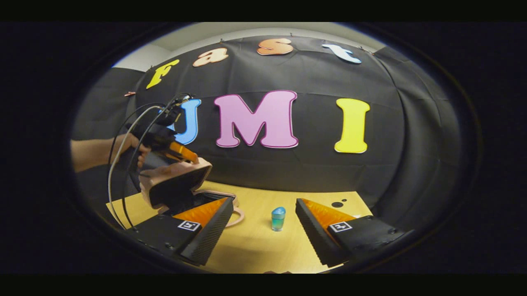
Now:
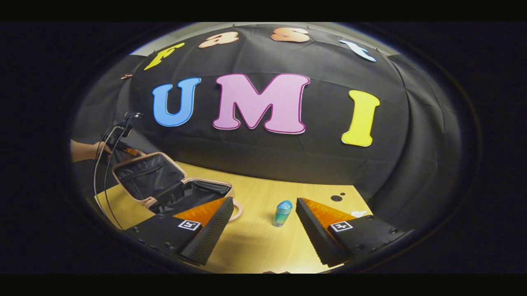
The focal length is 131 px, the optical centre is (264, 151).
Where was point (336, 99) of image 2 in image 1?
[325, 110]
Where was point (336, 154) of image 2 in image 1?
[332, 163]
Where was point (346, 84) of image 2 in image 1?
[333, 93]
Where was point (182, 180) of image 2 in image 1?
[192, 191]
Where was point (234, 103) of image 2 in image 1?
[233, 123]
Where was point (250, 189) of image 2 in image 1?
[254, 200]
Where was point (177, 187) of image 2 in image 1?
[187, 197]
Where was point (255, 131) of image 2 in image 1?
[253, 148]
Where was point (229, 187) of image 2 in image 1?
[233, 197]
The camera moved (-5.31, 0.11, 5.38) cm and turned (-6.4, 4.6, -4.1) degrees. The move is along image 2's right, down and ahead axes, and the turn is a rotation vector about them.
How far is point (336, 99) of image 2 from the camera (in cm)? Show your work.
Match in image 1: (325, 110)
Lens distortion: too large to triangulate
Estimated depth: about 42.6 cm
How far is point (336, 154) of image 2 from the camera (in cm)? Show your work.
Match in image 1: (332, 163)
Lens distortion: too large to triangulate
Estimated depth: about 51.7 cm
